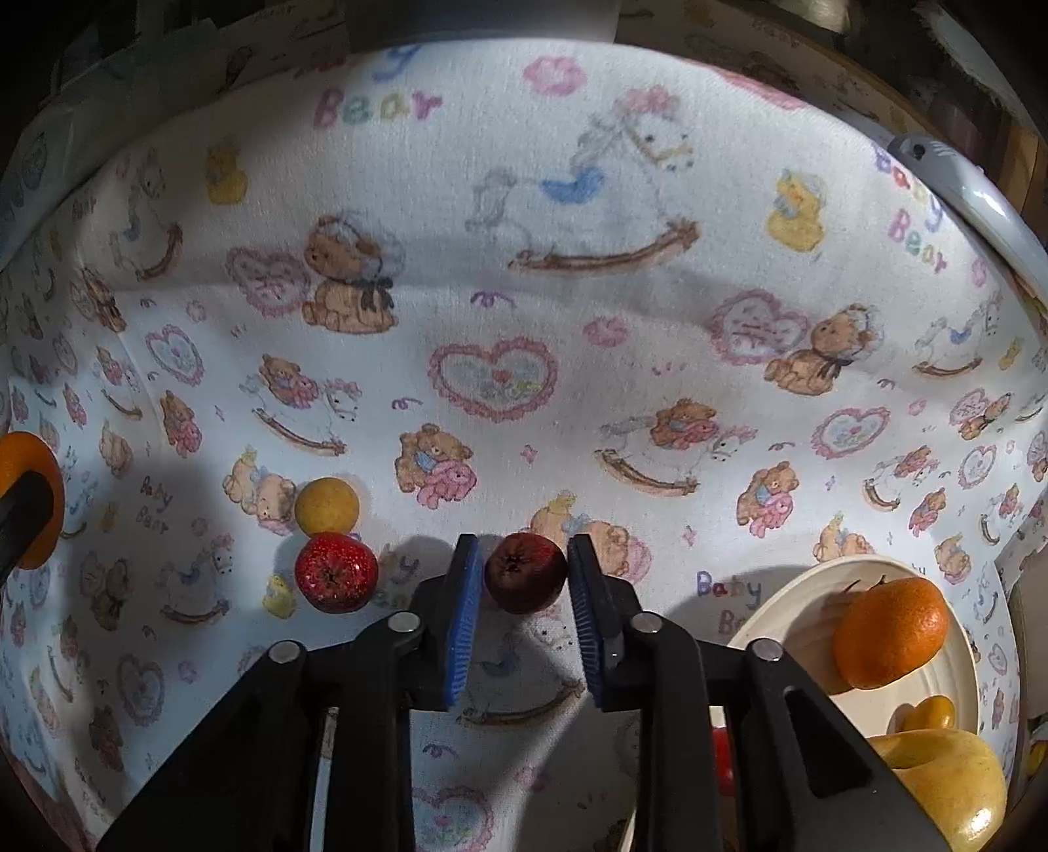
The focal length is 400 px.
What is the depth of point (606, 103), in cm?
4.3
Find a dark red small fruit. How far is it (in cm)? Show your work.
Pixel: (524, 572)
Edges: (497, 545), (553, 602)
Apparent size = √((553 - 497)² + (602 - 545)²) = 80 px
Physical size ≈ 2.3 cm
Depth = focal length · physical size / apparent size = 400 · 2.3 / 80 = 11.5 cm
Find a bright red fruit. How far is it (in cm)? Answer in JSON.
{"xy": [336, 572], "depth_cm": 10.5}
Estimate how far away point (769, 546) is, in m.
0.13
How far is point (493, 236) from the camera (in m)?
0.06
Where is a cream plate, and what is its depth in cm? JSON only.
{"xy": [780, 607], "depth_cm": 11.7}
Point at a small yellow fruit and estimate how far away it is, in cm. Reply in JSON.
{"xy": [326, 506], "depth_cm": 11.9}
